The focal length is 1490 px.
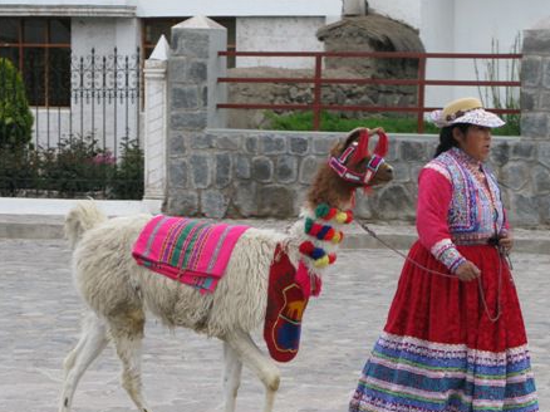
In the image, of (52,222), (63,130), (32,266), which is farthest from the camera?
(63,130)

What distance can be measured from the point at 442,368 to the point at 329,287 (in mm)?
6339

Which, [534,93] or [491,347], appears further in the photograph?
[534,93]

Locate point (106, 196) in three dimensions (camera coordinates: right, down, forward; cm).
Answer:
(-203, -11, 1797)

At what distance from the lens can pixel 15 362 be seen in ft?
30.1

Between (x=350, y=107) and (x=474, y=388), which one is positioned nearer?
(x=474, y=388)

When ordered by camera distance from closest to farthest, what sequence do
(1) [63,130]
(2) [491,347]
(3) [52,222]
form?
(2) [491,347] < (3) [52,222] < (1) [63,130]

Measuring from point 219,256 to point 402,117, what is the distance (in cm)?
1329

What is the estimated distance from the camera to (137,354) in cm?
677

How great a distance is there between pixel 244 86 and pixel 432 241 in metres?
13.9

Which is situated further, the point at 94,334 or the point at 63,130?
the point at 63,130

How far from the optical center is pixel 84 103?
24365mm

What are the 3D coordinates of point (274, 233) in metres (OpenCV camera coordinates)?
(0.00, 0.12, 6.78)

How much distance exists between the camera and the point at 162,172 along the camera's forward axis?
683 inches

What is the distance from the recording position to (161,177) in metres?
17.4

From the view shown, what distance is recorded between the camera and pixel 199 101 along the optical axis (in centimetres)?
1706

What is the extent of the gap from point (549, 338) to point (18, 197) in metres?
9.42

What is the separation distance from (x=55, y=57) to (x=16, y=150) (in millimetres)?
6790

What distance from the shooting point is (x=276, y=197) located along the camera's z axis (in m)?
17.0

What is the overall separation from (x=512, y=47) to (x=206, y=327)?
58.2ft

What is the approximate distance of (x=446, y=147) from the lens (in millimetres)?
6915

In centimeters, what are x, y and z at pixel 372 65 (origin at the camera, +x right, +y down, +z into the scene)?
(133, -191, 2039)

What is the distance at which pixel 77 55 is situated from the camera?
2484 centimetres
